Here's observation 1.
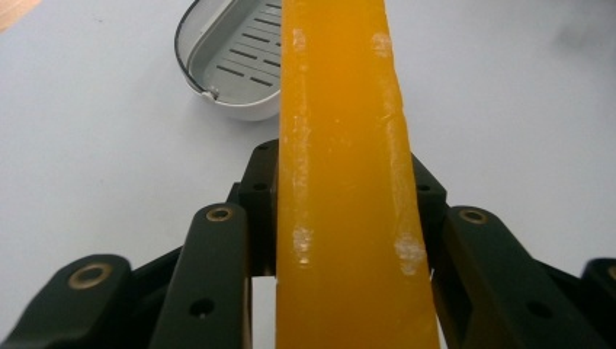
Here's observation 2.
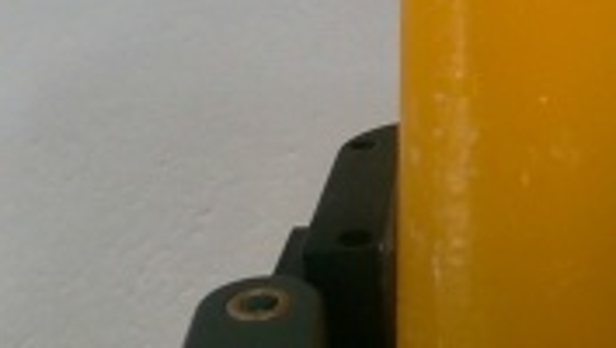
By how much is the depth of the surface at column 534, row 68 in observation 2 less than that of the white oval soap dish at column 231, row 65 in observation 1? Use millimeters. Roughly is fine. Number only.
137
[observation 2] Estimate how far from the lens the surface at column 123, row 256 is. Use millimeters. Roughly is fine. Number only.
178
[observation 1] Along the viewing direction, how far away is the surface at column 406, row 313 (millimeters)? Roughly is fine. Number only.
67
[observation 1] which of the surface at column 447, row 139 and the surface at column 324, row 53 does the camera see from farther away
surface at column 447, row 139
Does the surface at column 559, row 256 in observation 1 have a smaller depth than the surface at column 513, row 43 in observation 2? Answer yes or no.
No.
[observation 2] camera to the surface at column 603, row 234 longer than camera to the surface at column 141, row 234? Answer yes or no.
No.
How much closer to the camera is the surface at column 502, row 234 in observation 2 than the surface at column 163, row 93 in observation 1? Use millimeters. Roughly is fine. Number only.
175
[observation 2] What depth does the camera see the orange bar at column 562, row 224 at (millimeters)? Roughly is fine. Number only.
72
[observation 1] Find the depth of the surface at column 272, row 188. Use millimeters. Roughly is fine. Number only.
85
